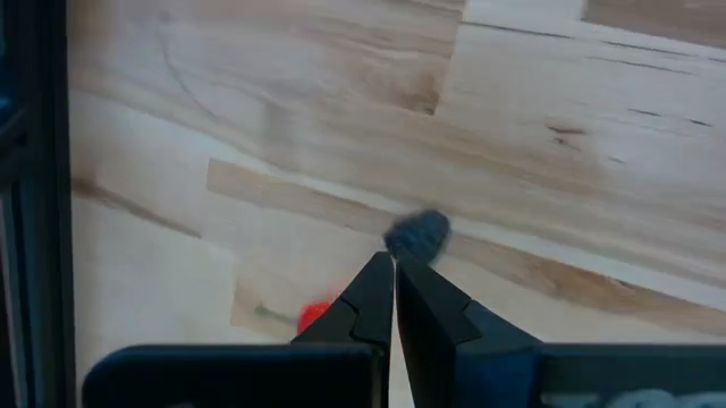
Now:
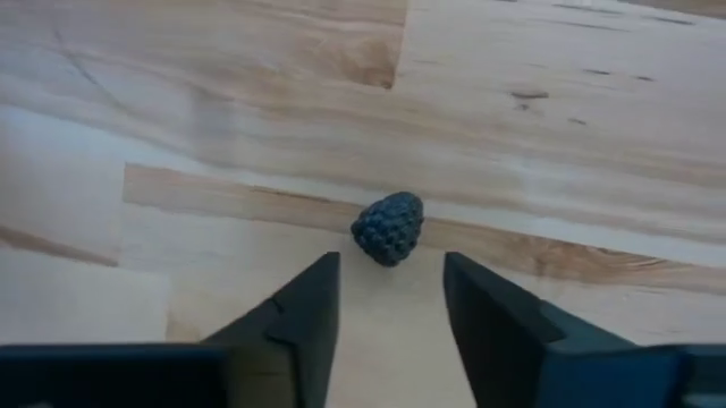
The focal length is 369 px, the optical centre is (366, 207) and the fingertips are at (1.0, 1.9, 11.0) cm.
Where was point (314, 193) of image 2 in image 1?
[357, 199]
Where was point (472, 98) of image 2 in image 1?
[509, 128]
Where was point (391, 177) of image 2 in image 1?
[426, 192]
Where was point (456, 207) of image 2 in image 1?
[483, 226]
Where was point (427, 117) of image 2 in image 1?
[465, 143]
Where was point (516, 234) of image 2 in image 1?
[537, 257]
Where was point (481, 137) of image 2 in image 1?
[514, 166]
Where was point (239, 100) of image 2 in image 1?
[302, 115]
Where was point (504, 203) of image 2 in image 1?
[529, 228]
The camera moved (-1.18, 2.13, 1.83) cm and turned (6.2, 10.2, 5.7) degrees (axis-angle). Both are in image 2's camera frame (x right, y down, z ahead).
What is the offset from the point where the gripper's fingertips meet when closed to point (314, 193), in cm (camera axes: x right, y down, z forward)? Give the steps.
In image 1: (357, 199)
Lens distortion: small
With the camera's turn undone = (357, 199) rotated by (-6.2, -10.2, -5.7) degrees = (291, 244)
Shift in y = 244 - 193 = 51 px
Pixels from centre = 244 - 207 = 37 px
Depth = (focal length * move down - pixels from centre * move ahead) / shift = (369 * 2.13 - 37 * 1.83) / 51 = (785.97 - 67.71) / 51 = 718.26 / 51 = 14.1 cm
Right of the camera = (x - centre x) * depth / focal length = (314 - 366) * 14.1 / 369 = -2.0 cm
Down from the camera = (y - centre y) * depth / focal length = (193 - 207) * 14.1 / 369 = -0.5 cm
Offset = (right, down, depth) - fingertips = (-2.0, -0.5, 14.1) - (1.0, 1.9, 11.0) = (-3.0, -2.4, 3.1) cm
Would closing now pinch that exact spot? no
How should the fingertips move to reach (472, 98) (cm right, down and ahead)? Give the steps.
In image 1: (509, 128)
Lens distortion: small
With the camera's turn undone = (509, 128) rotated by (-6.2, -10.2, -5.7) degrees = (430, 162)
Shift in y = 162 - 98 = 64 px
Pixels from centre = 162 - 207 = -45 px
Depth = (focal length * move down - pixels from centre * move ahead) / shift = (369 * 2.13 - (-45) * 1.83) / 64 = (785.97 - (-82.35)) / 64 = 868.32 / 64 = 13.6 cm
Right of the camera = (x - centre x) * depth / focal length = (472 - 366) * 13.6 / 369 = 3.9 cm
Down from the camera = (y - centre y) * depth / focal length = (98 - 207) * 13.6 / 369 = -4.0 cm
Offset = (right, down, depth) - fingertips = (3.9, -4.0, 13.6) - (1.0, 1.9, 11.0) = (2.9, -5.9, 2.6) cm
Would closing now pinch that exact spot? no
